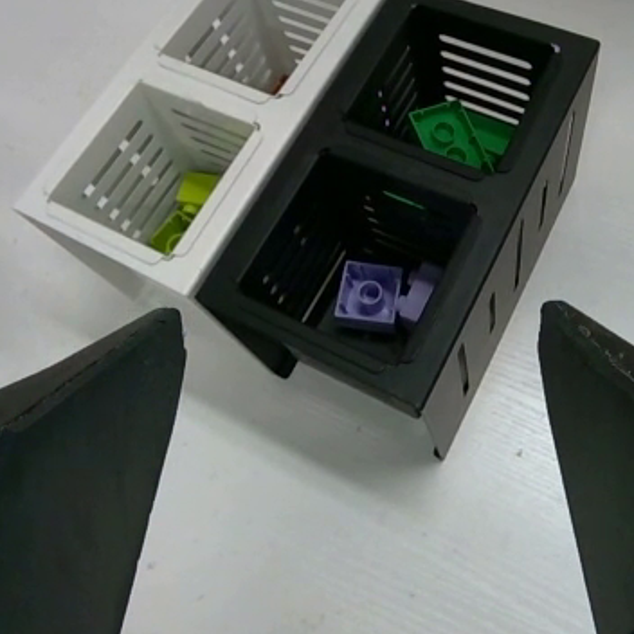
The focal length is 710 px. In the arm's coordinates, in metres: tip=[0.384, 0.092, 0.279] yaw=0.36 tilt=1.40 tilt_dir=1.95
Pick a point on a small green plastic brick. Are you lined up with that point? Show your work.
Small green plastic brick: at (443, 128)
Where the gripper would land if it went straight down: (440, 510)
Gap right in the picture ≈ 0.016 m
Gap up in the picture ≈ 0.187 m
Picture right, in the arm's axes = (cos(yaw), sin(yaw)) = (cos(0.36), sin(0.36)) = (0.936, 0.352)
Picture up, in the arm's axes = (-sin(yaw), cos(yaw)) = (-0.352, 0.936)
Move = gap right × picture right + gap up × picture up = 0.016 × (0.936, 0.352) + 0.187 × (-0.352, 0.936) = (-0.051, 0.181) m
Target = tip + move = (0.384, 0.092) + (-0.051, 0.181) = (0.333, 0.273) m
Length of the move = √((-0.051)² + 0.181²) = 0.188 m
Lined up (within 0.02 m)? 0.188 ≥ 0.02, so no
